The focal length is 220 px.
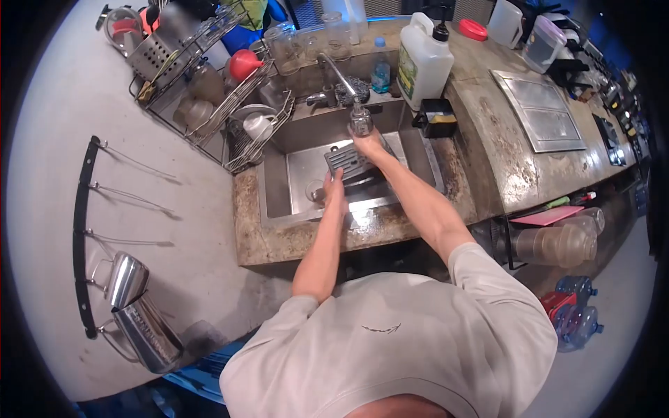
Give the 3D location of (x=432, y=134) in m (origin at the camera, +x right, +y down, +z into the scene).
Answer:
(0.309, -0.234, 0.612)

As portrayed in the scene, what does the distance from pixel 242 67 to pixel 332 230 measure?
0.494m

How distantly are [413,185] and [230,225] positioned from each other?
58.5 centimetres

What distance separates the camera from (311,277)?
1.345 feet

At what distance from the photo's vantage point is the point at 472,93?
0.476m

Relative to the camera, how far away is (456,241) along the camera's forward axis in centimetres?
29.1

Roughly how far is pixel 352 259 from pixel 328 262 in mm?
891

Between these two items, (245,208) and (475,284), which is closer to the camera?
(475,284)

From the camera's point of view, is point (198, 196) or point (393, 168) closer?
point (393, 168)

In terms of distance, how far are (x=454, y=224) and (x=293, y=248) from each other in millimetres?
468

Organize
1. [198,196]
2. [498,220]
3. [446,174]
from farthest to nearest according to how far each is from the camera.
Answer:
[446,174], [198,196], [498,220]

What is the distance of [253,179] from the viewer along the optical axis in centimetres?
71.0

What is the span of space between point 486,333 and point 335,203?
42.2 centimetres

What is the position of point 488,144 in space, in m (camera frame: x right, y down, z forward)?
(0.397, -0.164, 0.438)

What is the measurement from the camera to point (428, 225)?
0.353 metres

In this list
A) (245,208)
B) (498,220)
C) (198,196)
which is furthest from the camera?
(245,208)

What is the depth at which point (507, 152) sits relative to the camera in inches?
16.76

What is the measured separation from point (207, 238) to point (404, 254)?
1.132m

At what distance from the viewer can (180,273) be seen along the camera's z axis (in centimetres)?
39.8

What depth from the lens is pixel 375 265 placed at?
1.291m

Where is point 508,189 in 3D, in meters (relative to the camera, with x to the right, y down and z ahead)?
(0.432, -0.044, 0.408)

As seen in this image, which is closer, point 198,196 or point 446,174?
point 198,196

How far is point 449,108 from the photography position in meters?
0.619
